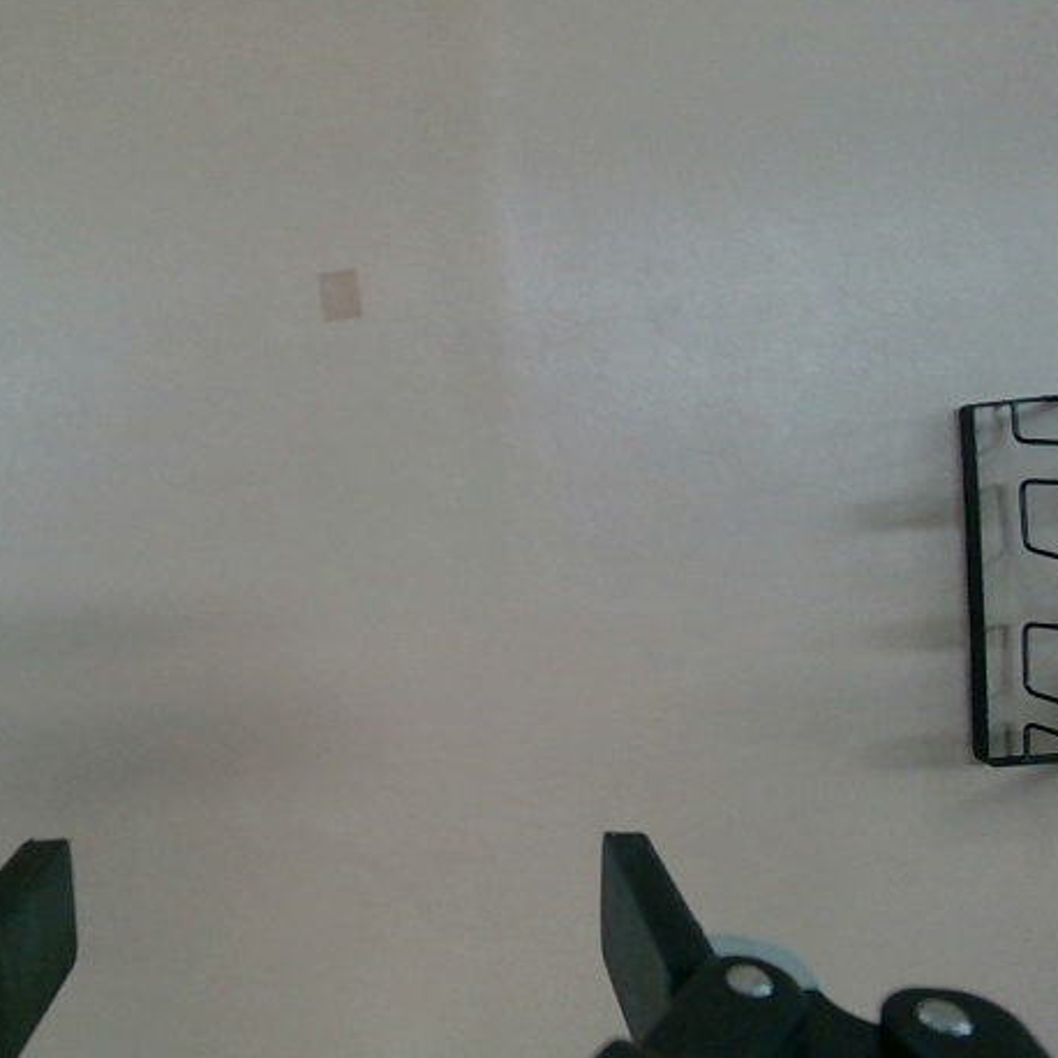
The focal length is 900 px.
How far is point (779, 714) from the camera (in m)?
0.56
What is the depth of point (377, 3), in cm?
53.4
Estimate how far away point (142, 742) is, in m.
0.56
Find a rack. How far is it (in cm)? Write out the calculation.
Pixel: (1045, 458)
Edge pixels: (1044, 398), (1044, 763)
Apparent size = 763 - 398 = 365 px
Real size ≈ 22.8 cm
Depth = focal length × real size / apparent size = 900 × 22.8 / 365 = 56.2 cm
